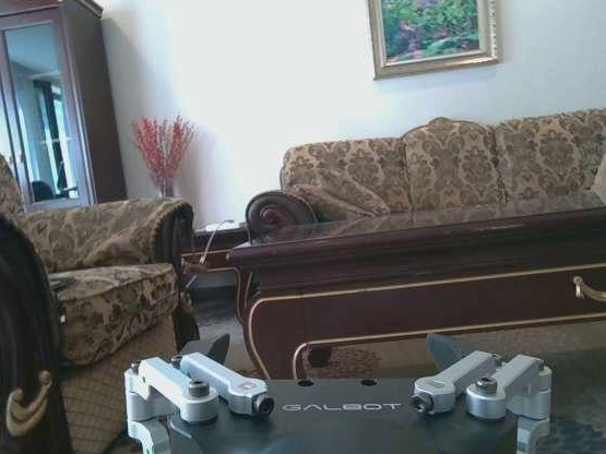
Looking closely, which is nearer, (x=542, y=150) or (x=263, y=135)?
(x=542, y=150)

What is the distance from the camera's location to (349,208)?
2.089 m

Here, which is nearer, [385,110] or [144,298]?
[144,298]

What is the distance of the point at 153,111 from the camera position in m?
2.971

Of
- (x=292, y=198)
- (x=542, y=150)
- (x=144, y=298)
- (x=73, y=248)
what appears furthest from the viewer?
(x=542, y=150)

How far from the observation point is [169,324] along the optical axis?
4.741ft

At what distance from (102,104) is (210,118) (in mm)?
693

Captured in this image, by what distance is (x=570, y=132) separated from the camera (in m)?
2.433

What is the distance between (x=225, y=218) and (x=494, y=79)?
1.975m

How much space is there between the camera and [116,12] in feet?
9.706

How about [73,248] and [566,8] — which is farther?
[566,8]

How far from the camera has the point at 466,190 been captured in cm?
248.0

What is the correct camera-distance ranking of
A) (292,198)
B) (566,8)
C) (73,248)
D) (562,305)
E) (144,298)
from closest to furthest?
1. (562,305)
2. (144,298)
3. (73,248)
4. (292,198)
5. (566,8)

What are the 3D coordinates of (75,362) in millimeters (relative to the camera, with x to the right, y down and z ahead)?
(-488, 293, 910)

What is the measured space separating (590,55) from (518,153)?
89.6 cm

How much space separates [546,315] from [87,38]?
9.833 ft

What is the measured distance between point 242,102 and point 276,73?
0.292 m

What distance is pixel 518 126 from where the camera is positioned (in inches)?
98.62

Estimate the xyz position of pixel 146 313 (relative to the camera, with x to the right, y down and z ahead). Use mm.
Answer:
(-422, 235, 1152)

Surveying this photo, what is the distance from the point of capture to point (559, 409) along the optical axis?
103.2cm

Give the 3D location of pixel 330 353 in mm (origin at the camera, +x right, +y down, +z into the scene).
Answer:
(99, 461, 1551)

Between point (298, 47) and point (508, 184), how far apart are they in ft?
5.186

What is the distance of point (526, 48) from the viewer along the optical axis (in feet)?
8.990
